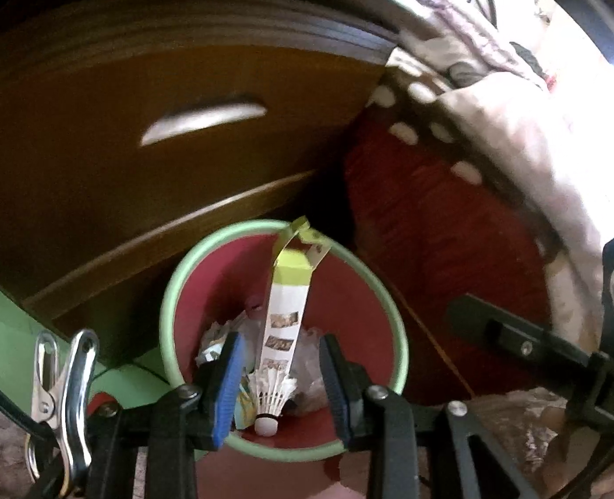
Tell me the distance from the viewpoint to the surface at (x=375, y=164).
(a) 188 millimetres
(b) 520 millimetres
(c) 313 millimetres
c
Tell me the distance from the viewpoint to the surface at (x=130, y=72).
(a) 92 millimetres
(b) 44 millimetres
a
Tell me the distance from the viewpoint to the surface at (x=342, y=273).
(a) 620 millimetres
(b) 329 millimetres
b
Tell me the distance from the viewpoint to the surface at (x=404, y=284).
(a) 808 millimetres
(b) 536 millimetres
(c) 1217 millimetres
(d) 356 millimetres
d
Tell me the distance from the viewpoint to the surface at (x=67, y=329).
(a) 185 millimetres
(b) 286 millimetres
a
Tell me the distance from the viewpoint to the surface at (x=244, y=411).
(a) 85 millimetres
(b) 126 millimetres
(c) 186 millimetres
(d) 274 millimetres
d
